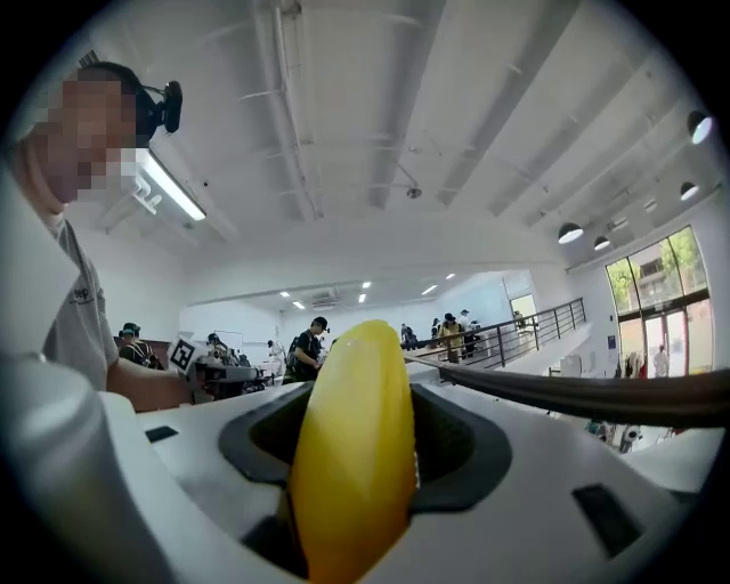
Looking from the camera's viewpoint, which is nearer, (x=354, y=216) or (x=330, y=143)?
(x=330, y=143)

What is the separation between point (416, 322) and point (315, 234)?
4.328 m

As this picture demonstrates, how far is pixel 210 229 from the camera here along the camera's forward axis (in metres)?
2.277

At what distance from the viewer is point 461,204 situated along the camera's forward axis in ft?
10.756

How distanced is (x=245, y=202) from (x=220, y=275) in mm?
1339

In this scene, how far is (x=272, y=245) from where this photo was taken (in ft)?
8.844

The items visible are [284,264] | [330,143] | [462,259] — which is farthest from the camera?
[462,259]

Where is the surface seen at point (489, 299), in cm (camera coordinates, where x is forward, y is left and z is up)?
(495.9, -406.6, -9.9)

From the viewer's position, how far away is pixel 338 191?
2.531 meters

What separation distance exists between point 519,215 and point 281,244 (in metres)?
5.566

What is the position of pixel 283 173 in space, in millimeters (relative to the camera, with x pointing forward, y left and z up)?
(1928, 1124, 1670)

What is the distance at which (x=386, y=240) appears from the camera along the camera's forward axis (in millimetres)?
2946

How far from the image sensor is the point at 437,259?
9.794 feet

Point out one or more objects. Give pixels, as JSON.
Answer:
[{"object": "corn cob", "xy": [350, 449]}]

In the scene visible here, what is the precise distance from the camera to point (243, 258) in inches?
102.34

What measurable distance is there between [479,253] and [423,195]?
5.422 feet

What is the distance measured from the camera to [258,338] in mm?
4864

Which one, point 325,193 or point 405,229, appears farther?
point 405,229
